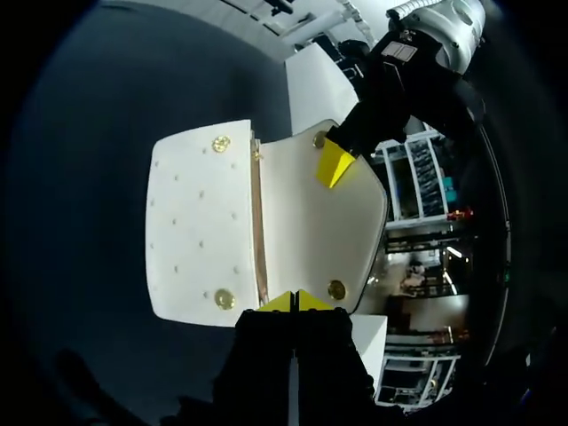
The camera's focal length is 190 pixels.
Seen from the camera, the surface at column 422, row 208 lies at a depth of 198 cm.
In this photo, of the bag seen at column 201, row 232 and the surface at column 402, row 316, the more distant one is the surface at column 402, row 316.
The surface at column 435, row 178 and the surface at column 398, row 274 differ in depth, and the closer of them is the surface at column 435, row 178.
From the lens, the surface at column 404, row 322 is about 259 cm away.
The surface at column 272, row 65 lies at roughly 45 cm from the camera.
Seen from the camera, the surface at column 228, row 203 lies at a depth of 18 cm.
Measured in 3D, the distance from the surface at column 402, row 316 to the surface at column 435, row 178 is 238 cm.
